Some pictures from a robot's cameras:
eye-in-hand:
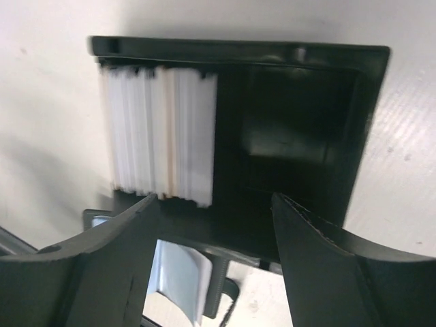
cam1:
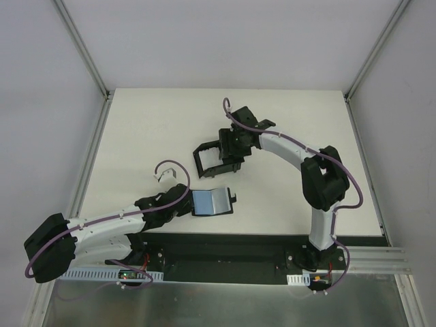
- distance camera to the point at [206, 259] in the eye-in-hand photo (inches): 9.9
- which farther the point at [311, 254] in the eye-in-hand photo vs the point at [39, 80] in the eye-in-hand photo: point at [39, 80] in the eye-in-hand photo
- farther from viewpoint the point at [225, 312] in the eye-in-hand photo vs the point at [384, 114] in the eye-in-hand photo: point at [225, 312] in the eye-in-hand photo
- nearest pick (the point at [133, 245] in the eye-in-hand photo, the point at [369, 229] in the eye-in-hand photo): point at [133, 245] in the eye-in-hand photo
